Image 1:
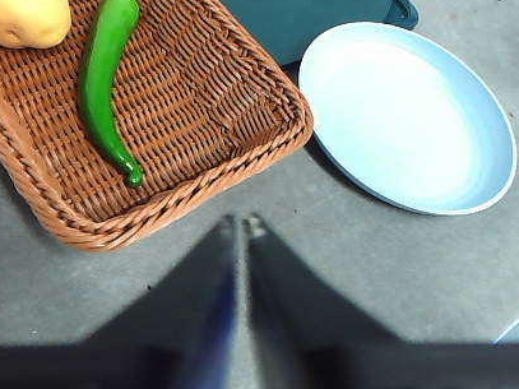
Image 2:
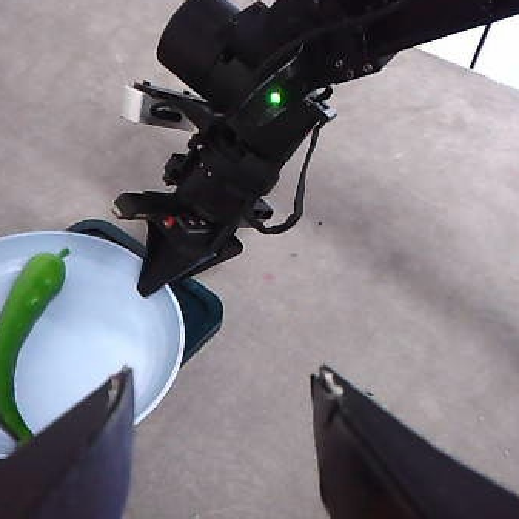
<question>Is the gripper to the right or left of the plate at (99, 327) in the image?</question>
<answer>Right.</answer>
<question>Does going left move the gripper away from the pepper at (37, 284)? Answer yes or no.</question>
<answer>No.</answer>
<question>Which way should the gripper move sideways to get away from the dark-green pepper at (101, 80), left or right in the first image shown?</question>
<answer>Right.</answer>
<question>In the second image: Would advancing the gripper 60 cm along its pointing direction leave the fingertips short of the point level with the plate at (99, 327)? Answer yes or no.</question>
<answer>No.</answer>
